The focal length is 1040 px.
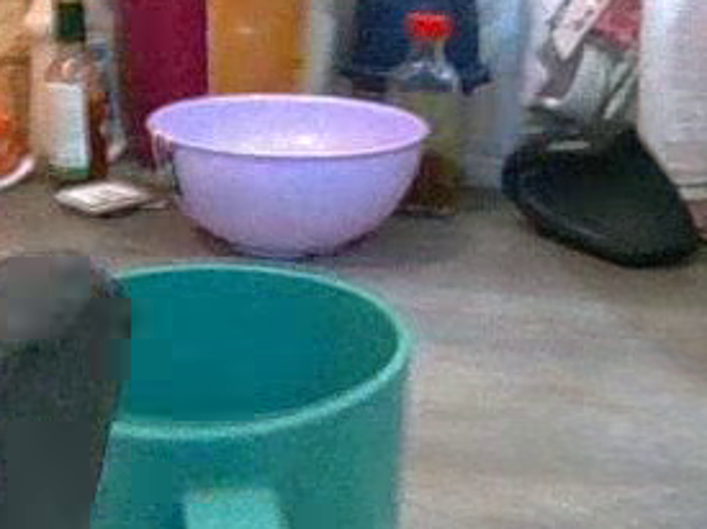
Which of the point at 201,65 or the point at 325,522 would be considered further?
the point at 201,65

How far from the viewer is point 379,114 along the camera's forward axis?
57.1 cm

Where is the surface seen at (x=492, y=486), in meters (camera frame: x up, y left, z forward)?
(-0.069, -0.043, 0.319)

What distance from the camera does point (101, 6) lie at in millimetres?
633

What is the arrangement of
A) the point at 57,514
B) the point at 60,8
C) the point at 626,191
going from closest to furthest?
the point at 57,514 → the point at 626,191 → the point at 60,8

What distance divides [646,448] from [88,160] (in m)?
0.393

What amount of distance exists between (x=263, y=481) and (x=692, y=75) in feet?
1.418

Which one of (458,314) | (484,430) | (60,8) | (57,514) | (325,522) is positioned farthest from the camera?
(60,8)

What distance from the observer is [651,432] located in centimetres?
35.3

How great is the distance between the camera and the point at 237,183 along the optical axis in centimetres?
48.2

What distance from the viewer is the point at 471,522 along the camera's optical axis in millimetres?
300

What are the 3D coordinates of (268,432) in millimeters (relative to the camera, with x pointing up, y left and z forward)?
(-29, 14, 180)

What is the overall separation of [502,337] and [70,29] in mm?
331

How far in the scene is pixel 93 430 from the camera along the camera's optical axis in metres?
0.092

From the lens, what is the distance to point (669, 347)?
422 mm

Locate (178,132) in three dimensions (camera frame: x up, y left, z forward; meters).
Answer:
(0.069, 0.090, 0.552)

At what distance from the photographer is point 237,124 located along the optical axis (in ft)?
1.883

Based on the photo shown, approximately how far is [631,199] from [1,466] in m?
0.485

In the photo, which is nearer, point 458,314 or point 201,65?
point 458,314

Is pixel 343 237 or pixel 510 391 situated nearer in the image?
pixel 510 391

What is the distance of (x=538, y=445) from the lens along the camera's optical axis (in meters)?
0.344

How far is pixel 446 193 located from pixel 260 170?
0.520 feet
